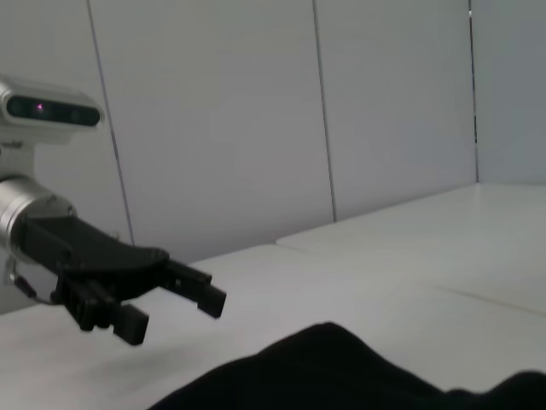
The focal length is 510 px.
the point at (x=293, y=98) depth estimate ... 42 inches
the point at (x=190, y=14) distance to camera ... 37 inches
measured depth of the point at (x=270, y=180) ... 42 inches
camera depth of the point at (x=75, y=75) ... 33 inches
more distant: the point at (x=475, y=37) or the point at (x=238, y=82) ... the point at (x=475, y=37)
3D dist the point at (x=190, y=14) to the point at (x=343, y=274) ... 22 inches
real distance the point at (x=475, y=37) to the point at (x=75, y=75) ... 35 inches
